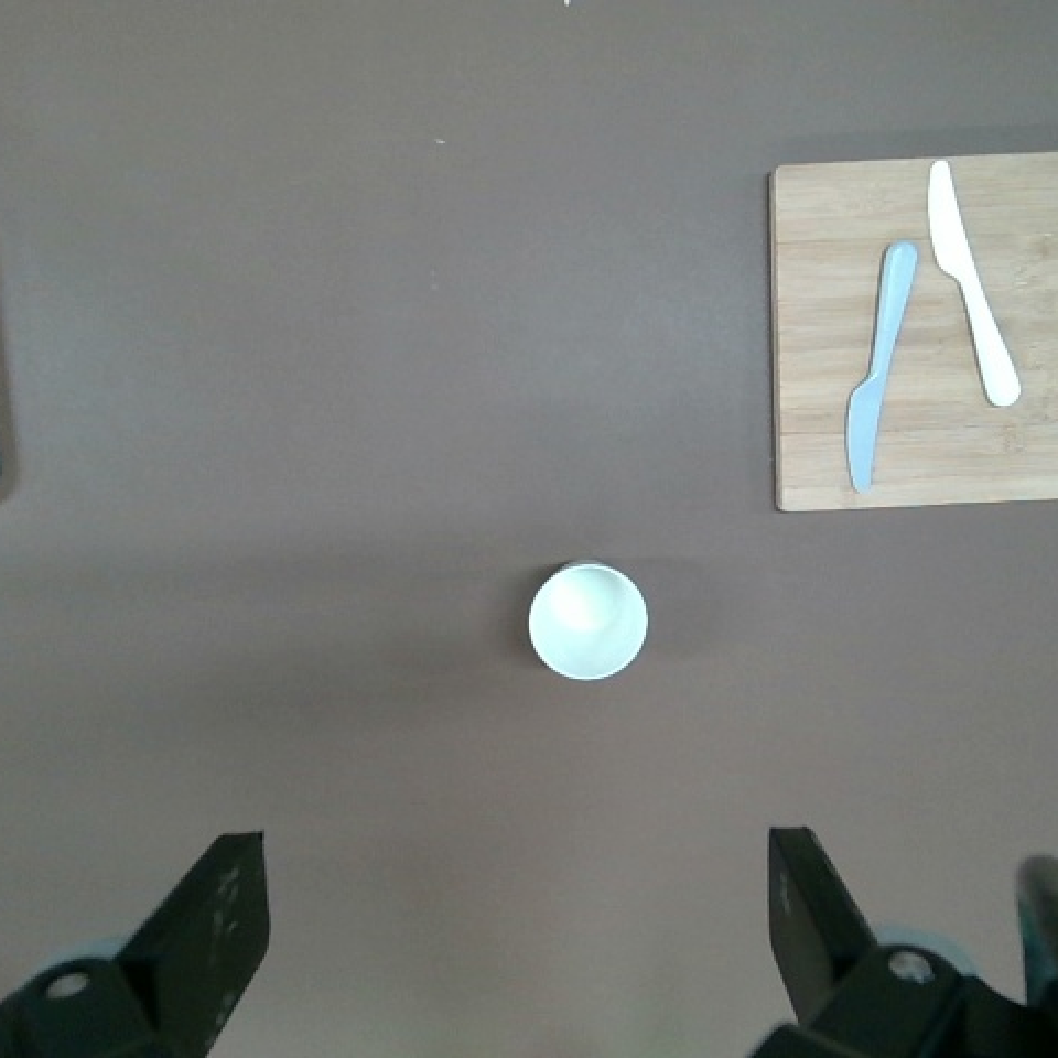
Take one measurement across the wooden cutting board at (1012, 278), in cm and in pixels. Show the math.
Physical size ~ 23.9 cm
Edge pixels: (1007, 154), (1023, 500)
Apparent size = sqrt((1023 - 1007)**2 + (500 - 154)**2) = 346 px
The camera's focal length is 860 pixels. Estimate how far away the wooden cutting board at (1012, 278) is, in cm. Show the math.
Depth = focal length * physical size / apparent size = 860 * 23.9 / 346 = 59.4 cm
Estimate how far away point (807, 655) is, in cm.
63.8
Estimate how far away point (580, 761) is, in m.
0.649
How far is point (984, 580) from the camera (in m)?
0.630
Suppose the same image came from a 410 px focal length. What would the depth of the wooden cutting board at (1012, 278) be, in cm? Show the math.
Depth = focal length * physical size / apparent size = 410 * 23.9 / 346 = 28.3 cm
